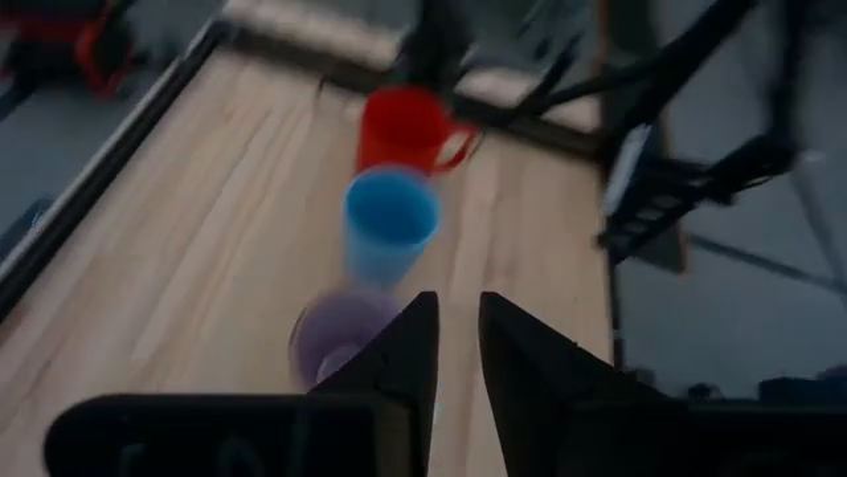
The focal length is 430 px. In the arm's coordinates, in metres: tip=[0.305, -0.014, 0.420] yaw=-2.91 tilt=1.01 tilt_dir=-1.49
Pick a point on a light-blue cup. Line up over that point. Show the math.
Light-blue cup: at (392, 207)
Going straight down, the gripper lands: below the picture
Offset right in the picture ≈ 0.005 m
Offset up in the picture ≈ 0.207 m
Picture right, in the arm's axes = (cos(yaw), sin(yaw)) = (cos(-2.91), sin(-2.91)) = (-0.973, -0.230)
Picture up, in the arm's axes = (-sin(yaw), cos(yaw)) = (0.230, -0.973)
Move = offset right * picture right + offset up * picture up = 0.005 * (-0.973, -0.230) + 0.207 * (0.230, -0.973) = (0.043, -0.203) m
New position = tip + move = (0.305, -0.014) + (0.043, -0.203) = (0.348, -0.217) m
Length of the move = sqrt(0.043^2 + (-0.203)^2) = 0.208 m
Lined up before the move (within 0.02 m)? 0.208 >= 0.02, so no
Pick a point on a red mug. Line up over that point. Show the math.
Red mug: at (410, 126)
Going straight down, the gripper lands: below the picture
Offset right in the picture ≈ 0.019 m
Offset up in the picture ≈ 0.330 m
Picture right, in the arm's axes = (cos(yaw), sin(yaw)) = (cos(-2.91), sin(-2.91)) = (-0.973, -0.230)
Picture up, in the arm's axes = (-sin(yaw), cos(yaw)) = (0.230, -0.973)
Move = offset right * picture right + offset up * picture up = 0.019 * (-0.973, -0.230) + 0.330 * (0.230, -0.973) = (0.057, -0.325) m
New position = tip + move = (0.305, -0.014) + (0.057, -0.325) = (0.362, -0.339) m
Length of the move = sqrt(0.057^2 + (-0.325)^2) = 0.330 m
Lined up before the move (within 0.02 m)? 0.330 >= 0.02, so no
